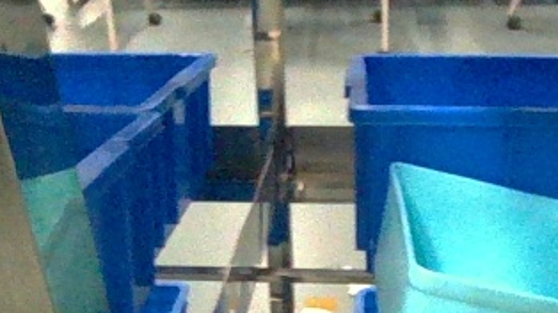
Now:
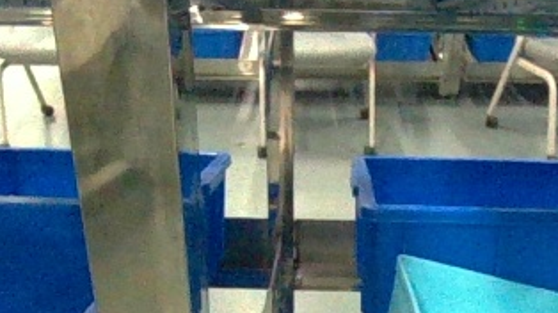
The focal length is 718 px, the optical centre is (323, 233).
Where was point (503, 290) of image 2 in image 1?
[513, 203]
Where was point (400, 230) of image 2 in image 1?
[395, 134]
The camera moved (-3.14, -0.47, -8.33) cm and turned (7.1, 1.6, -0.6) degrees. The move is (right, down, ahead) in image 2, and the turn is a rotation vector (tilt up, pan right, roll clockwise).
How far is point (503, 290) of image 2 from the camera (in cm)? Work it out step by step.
In image 1: (513, 203)
Lens distortion: small
With the camera's turn undone = (513, 203) rotated by (-7.1, -1.6, 0.6) degrees = (492, 294)
Shift in x = 492 - 503 = -11 px
Pixels from centre = 492 - 323 = 169 px
Depth = (focal length · move right - pixels from centre · move ahead) / shift = (718 · (-3.14) - 169 · (-8.33)) / (-11) = (-2254.52 - (-1407.77)) / (-11) = -846.75 / (-11) = 77.0 cm
